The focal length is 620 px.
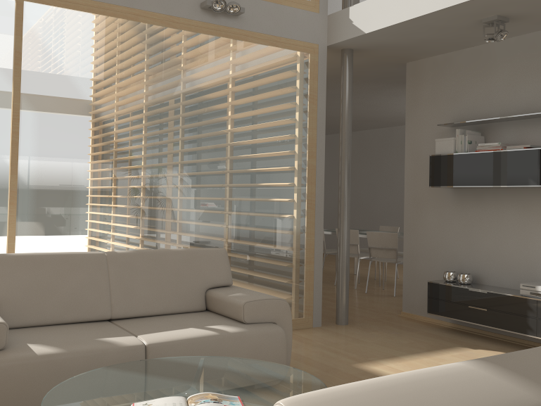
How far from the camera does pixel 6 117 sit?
14.9ft

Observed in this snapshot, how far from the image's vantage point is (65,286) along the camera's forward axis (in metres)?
3.88

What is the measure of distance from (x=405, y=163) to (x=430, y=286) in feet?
4.63

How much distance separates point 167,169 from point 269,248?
120 cm

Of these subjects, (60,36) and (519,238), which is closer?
(60,36)

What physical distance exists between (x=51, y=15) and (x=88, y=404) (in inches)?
124

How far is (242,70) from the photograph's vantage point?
5.50 m

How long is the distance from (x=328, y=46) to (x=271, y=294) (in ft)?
7.98

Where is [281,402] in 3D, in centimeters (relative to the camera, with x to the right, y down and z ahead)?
(2, 36, 114)

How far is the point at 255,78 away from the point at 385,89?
316cm

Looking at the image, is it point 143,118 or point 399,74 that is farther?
point 399,74

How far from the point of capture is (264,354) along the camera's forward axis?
3.82m

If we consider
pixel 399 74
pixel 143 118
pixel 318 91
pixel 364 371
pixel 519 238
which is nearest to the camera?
pixel 364 371

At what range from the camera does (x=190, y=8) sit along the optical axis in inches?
206

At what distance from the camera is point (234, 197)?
5479 millimetres

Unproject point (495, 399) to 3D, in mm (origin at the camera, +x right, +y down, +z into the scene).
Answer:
(459, 400, 1265)

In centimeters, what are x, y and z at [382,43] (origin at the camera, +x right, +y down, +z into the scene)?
(106, -151, 580)

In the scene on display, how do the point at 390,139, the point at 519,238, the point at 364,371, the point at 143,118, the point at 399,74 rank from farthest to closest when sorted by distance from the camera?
the point at 390,139, the point at 399,74, the point at 519,238, the point at 143,118, the point at 364,371

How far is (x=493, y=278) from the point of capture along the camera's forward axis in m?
5.60

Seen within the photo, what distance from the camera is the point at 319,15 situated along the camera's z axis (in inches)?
233

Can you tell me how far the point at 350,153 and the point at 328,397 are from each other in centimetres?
503

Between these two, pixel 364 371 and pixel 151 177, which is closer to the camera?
pixel 364 371

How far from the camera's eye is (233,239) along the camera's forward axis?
18.0 ft
